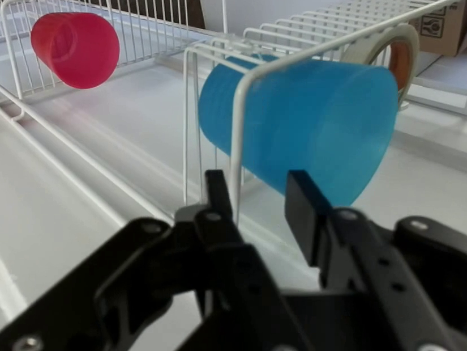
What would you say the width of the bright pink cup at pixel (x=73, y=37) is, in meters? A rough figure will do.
Probably around 0.09 m.

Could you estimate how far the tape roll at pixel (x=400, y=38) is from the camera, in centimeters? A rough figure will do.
Close to 33 cm.

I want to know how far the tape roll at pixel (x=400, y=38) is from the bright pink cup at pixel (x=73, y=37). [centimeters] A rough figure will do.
About 30 cm apart.

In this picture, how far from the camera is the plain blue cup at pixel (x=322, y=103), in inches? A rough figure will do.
The depth is 8 in.

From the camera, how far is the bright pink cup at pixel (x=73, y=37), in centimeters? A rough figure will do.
Roughly 43 cm.

